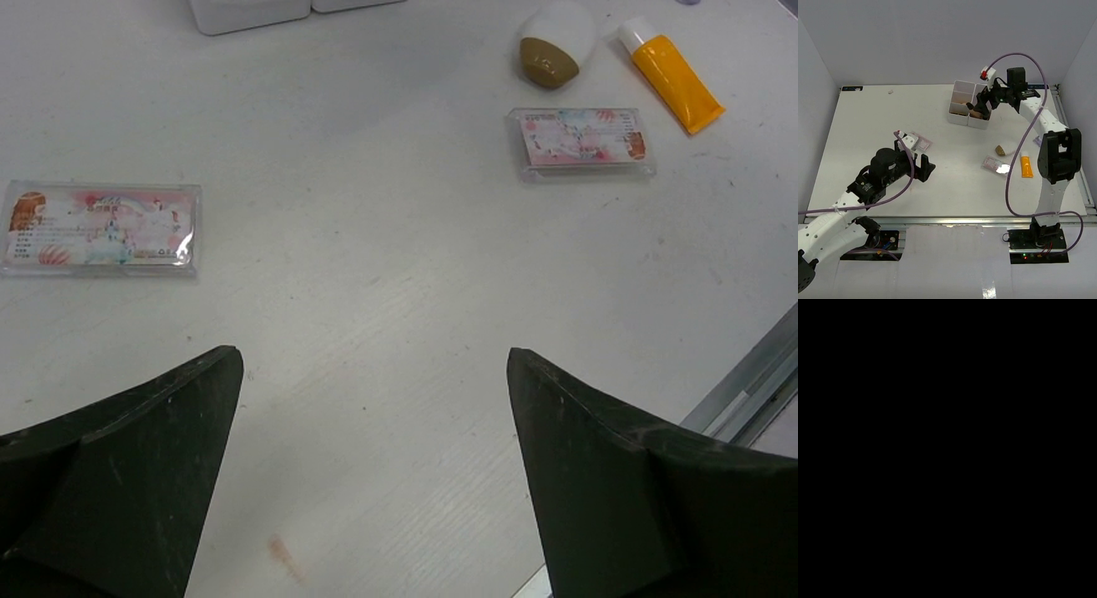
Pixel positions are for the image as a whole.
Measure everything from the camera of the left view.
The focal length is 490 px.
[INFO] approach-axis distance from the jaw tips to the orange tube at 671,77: 13.5 inches
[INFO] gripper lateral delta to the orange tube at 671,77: right: 9.8 inches
